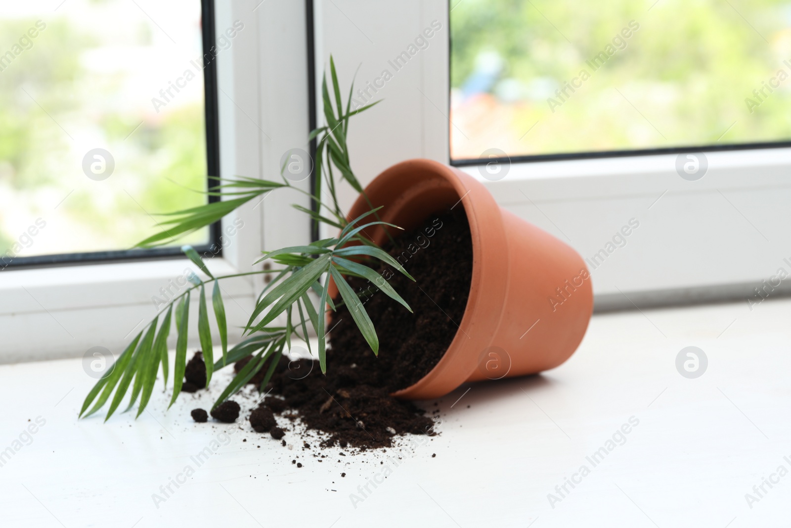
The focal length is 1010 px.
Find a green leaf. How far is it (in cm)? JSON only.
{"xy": [193, 219], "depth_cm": 58.5}
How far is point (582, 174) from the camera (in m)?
0.719
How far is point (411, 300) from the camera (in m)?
0.562
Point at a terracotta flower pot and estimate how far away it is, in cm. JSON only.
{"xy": [503, 280], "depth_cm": 52.1}
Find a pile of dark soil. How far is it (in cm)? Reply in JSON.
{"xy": [399, 349], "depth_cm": 56.0}
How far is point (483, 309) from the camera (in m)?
0.513
